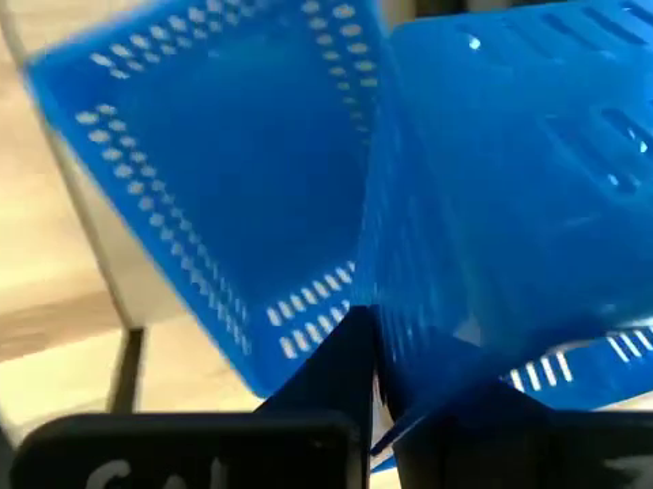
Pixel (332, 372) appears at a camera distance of 7 cm.
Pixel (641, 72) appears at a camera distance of 6 cm.
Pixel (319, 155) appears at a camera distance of 22 cm.
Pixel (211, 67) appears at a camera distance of 19 cm.
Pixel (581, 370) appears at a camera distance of 18 cm.
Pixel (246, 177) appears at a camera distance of 21 cm.
